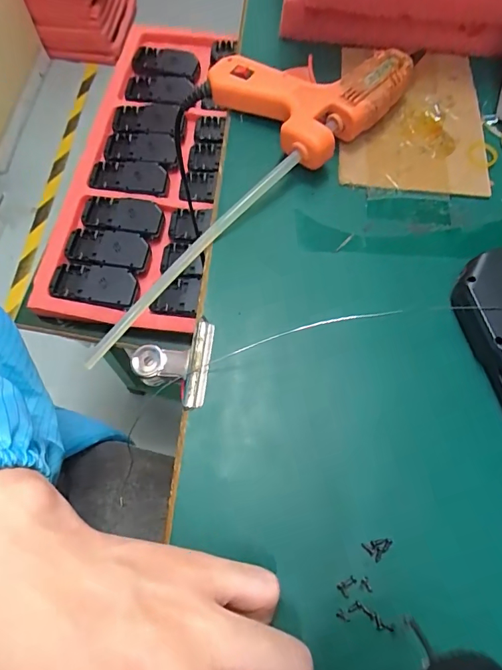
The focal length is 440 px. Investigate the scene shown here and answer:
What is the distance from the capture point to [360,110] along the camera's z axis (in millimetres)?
292

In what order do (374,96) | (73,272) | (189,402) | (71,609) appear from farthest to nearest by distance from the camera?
1. (73,272)
2. (374,96)
3. (189,402)
4. (71,609)

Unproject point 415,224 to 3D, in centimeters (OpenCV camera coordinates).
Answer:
(10.8, -7.2, 29.0)

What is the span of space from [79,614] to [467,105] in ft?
1.285

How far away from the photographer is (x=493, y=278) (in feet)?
0.809

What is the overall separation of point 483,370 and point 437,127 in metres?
0.185

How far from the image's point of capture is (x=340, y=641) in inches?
7.59

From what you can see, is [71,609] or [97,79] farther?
[97,79]

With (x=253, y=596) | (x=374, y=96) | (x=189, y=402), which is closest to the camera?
(x=253, y=596)

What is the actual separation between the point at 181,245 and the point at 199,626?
0.525 metres

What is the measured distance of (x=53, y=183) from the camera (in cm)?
132.8

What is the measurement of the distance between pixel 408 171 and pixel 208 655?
0.977 ft

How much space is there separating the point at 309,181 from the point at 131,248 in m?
0.371

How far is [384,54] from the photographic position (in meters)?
0.309

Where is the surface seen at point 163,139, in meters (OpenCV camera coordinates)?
(-0.134, -0.300, 0.683)

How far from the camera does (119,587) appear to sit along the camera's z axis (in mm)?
165

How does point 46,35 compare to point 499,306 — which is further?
point 46,35

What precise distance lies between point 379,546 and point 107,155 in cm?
66.8

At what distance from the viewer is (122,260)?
59.9cm

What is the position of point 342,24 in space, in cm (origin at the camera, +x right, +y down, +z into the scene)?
(7.5, -25.5, 36.8)

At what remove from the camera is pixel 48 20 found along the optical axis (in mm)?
1415

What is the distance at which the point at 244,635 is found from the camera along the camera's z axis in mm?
159

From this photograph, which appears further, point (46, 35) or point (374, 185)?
point (46, 35)
